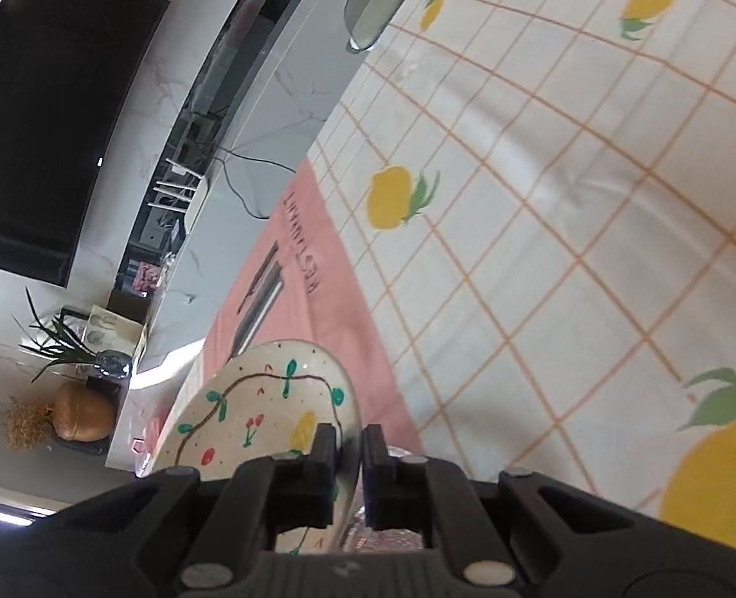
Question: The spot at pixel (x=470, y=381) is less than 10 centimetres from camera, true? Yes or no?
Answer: No

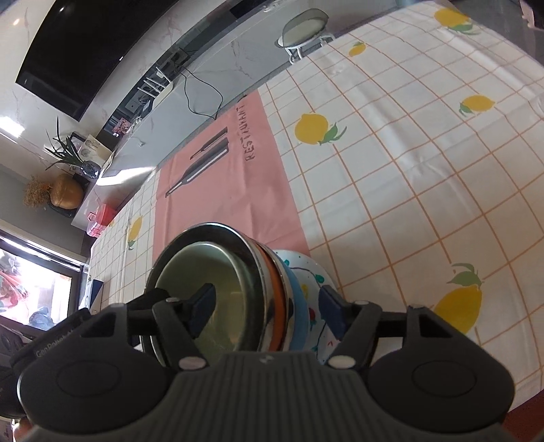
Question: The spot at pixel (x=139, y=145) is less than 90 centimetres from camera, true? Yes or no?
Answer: No

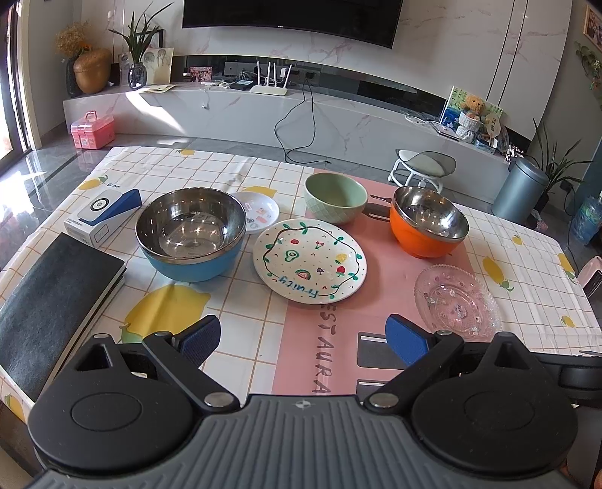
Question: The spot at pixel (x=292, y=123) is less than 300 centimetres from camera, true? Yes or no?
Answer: Yes

